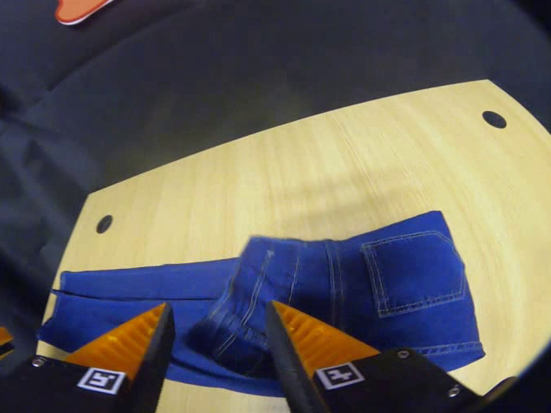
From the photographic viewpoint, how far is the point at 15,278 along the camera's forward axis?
1.715 ft

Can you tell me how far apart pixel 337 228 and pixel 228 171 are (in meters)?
0.247

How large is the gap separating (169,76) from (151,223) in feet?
1.003

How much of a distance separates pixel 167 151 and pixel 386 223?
433mm

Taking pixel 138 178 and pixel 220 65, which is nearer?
pixel 220 65

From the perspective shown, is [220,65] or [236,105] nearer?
[220,65]

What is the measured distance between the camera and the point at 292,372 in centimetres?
8.9

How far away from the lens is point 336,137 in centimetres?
45.9

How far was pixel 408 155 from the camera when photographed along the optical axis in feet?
1.255

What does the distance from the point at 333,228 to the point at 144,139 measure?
0.389 m

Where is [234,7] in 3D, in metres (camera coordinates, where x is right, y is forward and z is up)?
(-0.031, 0.243, 0.296)

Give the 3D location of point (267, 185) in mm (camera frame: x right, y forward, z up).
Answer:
(-12, 431, 39)

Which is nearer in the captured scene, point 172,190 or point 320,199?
point 320,199

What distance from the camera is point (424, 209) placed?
0.316m

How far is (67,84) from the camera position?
0.268 metres

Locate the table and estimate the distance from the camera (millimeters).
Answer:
(323, 160), 431 millimeters

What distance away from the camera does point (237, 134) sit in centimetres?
49.1

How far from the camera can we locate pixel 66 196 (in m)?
0.537
